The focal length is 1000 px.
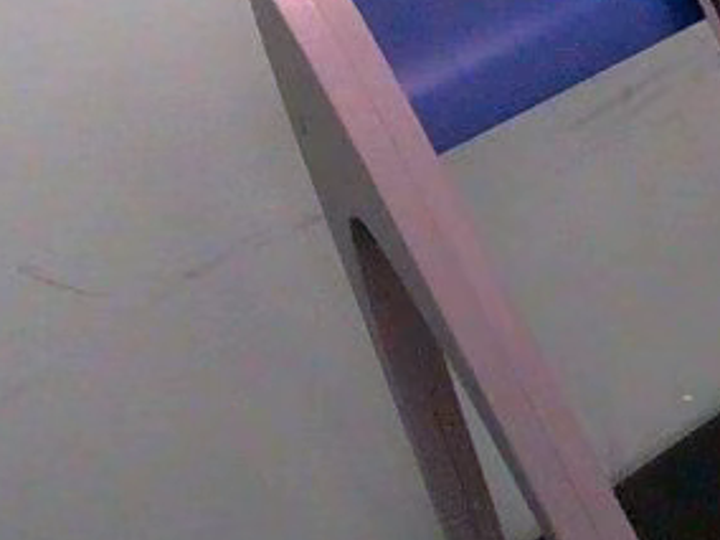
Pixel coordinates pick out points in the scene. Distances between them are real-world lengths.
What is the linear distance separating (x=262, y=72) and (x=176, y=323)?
104mm

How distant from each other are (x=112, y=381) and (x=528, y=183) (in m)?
0.182

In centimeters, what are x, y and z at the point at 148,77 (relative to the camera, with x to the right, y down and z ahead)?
(-8.1, -7.4, 38.2)

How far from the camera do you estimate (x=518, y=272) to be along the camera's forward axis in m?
0.425

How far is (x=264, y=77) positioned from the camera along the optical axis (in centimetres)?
39.6

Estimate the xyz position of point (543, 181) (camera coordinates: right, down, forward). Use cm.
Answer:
(7.6, -3.7, 41.1)

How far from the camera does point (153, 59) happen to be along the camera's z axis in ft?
1.253

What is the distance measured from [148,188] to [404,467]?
15.7 centimetres

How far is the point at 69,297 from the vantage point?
38.2 centimetres

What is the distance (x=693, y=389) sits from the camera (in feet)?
1.473

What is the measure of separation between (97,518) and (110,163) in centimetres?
13.6

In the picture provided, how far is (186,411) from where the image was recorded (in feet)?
1.306

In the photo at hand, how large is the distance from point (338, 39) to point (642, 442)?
0.310m

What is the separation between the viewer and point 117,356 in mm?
388

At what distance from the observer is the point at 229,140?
39.2cm

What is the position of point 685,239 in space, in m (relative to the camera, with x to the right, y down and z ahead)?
(0.144, -0.014, 0.436)

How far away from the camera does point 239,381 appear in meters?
0.403

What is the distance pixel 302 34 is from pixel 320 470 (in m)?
0.260
